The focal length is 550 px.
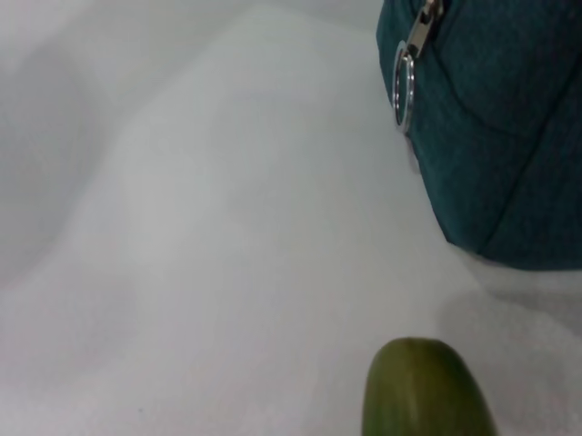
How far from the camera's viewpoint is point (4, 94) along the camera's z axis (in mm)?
240

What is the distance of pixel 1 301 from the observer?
0.637ft

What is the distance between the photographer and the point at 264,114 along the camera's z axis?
22.3 cm

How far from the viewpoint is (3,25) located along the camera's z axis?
0.851ft

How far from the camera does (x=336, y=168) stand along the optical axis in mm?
208

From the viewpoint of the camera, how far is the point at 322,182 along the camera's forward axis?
0.205 metres
